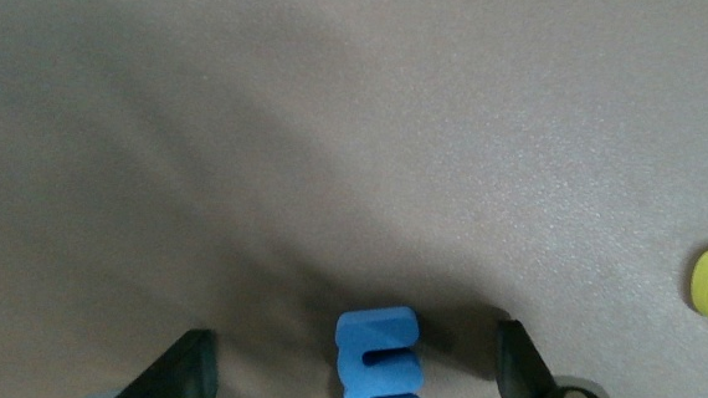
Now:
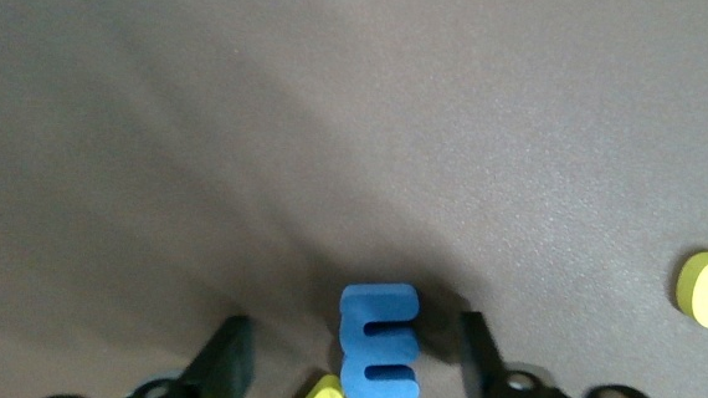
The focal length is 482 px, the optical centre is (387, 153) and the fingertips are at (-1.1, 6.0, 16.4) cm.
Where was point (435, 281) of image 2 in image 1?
[435, 302]
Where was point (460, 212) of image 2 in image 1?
[454, 226]
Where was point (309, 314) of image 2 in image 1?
[304, 346]
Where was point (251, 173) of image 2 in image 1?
[231, 202]
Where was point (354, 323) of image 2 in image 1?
[352, 353]
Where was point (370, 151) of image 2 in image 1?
[354, 170]
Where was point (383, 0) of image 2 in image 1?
[354, 11]
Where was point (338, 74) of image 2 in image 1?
[314, 92]
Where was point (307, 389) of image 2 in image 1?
out of view
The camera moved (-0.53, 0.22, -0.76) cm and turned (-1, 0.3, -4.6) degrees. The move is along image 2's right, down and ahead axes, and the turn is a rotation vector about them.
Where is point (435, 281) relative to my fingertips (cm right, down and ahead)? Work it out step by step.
Same point in image 1: (435, 302)
Lens distortion: small
Corrected for the turn = (435, 302) rotated by (1, -0.3, 4.6) degrees = (421, 296)
Shift in y = 296 − 281 = 15 px
Pixels from centre = 296 − 153 = 143 px
Depth = (focal length × move down − pixels from centre × move ahead) / shift = (482 × 0.22 − 143 × (-0.76)) / 15 = (106.04 − (-108.68)) / 15 = 214.72 / 15 = 14.3 cm
Right of the camera = (x − centre x) × depth / focal length = (435 − 387) × 14.3 / 482 = 1.4 cm
Down from the camera = (y − centre y) × depth / focal length = (281 − 153) × 14.3 / 482 = 3.8 cm
From the fingertips = (right, down, depth) − fingertips = (1.4, 3.8, 14.3) − (-1.1, 6.0, 16.4) = (2.5, -2.2, -2.1) cm
Between the fingers? no
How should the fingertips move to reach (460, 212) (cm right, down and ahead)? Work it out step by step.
Same point in image 1: (454, 226)
Lens distortion: small
Corrected for the turn = (454, 226) rotated by (1, -0.3, 4.6) degrees = (446, 222)
Shift in x = 446 − 460 = -14 px
Pixels from centre = 446 − 387 = 59 px
Depth = (focal length × move right − pixels from centre × move ahead) / shift = (482 × (-0.53) − 59 × (-0.76)) / (-14) = (-255.46 − (-44.84)) / (-14) = -210.62 / (-14) = 15.0 cm
Right of the camera = (x − centre x) × depth / focal length = (460 − 387) × 15.0 / 482 = 2.3 cm
Down from the camera = (y − centre y) × depth / focal length = (212 − 153) × 15.0 / 482 = 1.8 cm
From the fingertips = (right, down, depth) − fingertips = (2.3, 1.8, 15.0) − (-1.1, 6.0, 16.4) = (3.4, -4.2, -1.4) cm
Between the fingers? no
